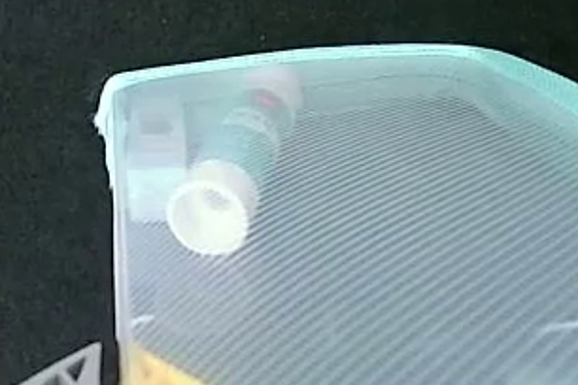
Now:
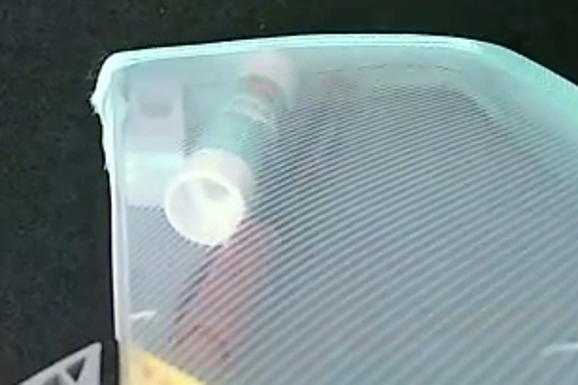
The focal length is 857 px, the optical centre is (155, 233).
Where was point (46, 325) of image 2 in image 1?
[46, 332]
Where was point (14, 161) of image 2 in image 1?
[16, 168]
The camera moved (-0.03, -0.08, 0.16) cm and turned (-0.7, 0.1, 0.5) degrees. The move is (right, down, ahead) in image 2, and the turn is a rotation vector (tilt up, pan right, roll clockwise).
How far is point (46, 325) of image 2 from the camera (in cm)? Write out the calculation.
Match in image 1: (46, 332)
Lens distortion: small
With the camera's turn undone = (46, 332) rotated by (0.7, -0.1, -0.5) degrees = (45, 322)
Disparity in y = 322 - 325 = -3 px, too small to triangulate
Depth by eye ≈ 27.4 cm
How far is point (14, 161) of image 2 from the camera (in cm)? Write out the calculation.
Match in image 1: (16, 168)
Lens distortion: small
With the camera's turn undone = (16, 168) rotated by (0.7, -0.1, -0.5) degrees = (14, 159)
Disparity in y = 159 - 161 = -2 px, too small to triangulate
Depth by eye ≈ 27.1 cm
